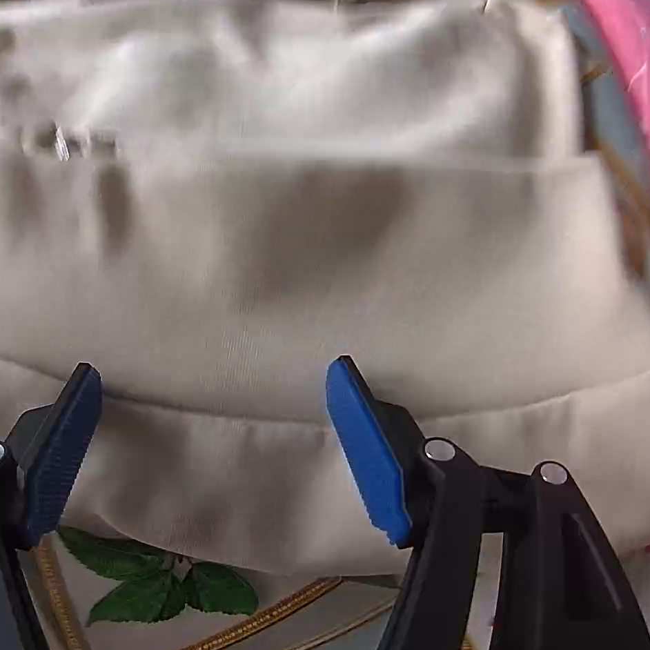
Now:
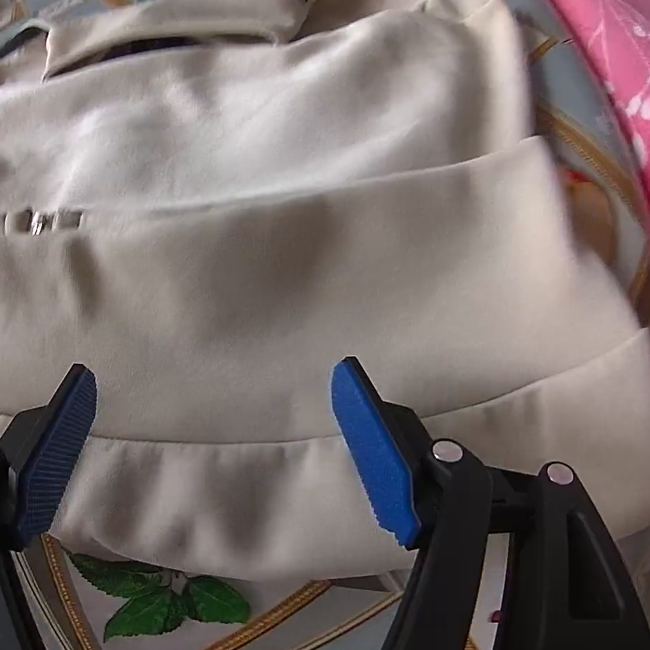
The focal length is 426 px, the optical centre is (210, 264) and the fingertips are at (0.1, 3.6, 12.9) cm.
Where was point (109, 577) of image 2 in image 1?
[101, 555]
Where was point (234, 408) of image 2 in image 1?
[274, 378]
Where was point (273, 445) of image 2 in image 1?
[312, 425]
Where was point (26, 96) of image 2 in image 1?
[55, 16]
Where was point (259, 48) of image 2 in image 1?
[316, 8]
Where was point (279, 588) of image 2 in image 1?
[291, 580]
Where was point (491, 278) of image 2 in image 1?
[540, 284]
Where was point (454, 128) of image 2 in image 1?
[511, 129]
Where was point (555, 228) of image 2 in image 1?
[606, 247]
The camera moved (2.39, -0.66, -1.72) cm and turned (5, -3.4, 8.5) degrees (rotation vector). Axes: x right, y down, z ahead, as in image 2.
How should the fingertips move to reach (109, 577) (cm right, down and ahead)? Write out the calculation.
Same point in image 1: (101, 555)
Lens distortion: too large to triangulate
Estimated depth ≈ 13.0 cm
Right of the camera ≈ -3.9 cm
Down from the camera ≈ 12.2 cm
From the fingertips = (right, down, depth) - fingertips = (-3.9, 12.2, 13.0) - (0.1, 3.6, 12.9) = (-4.0, 8.6, 0.1) cm
Between the fingers? no
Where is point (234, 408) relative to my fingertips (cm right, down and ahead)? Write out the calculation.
Same point in image 1: (274, 378)
Lens distortion: small
Corrected for the turn = (274, 378) rotated by (-5, 3.4, -8.5) degrees = (322, 407)
Disparity in x = 322 - 234 = 88 px
Pixels from centre = 322 - 210 = 112 px
Depth = (focal length × move right - pixels from centre × move ahead) / disparity = (426 × 2.39 - 112 × (-1.72)) / 88 = (1018.14 - (-192.64)) / 88 = 1210.78 / 88 = 13.8 cm
Right of the camera ≈ 0.8 cm
Down from the camera ≈ 4.9 cm
From the fingertips = (right, down, depth) - fingertips = (0.8, 4.9, 13.8) - (0.1, 3.6, 12.9) = (0.7, 1.3, 0.9) cm
Between the fingers? maybe
